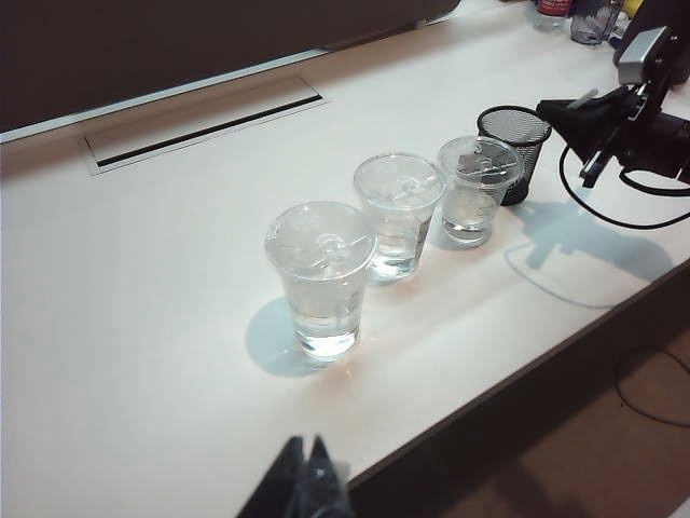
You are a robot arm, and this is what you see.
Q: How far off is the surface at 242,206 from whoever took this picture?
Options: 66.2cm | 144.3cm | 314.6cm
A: 66.2cm
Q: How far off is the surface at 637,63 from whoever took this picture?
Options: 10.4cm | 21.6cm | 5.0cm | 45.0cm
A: 45.0cm
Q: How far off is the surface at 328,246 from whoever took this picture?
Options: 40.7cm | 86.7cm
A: 40.7cm
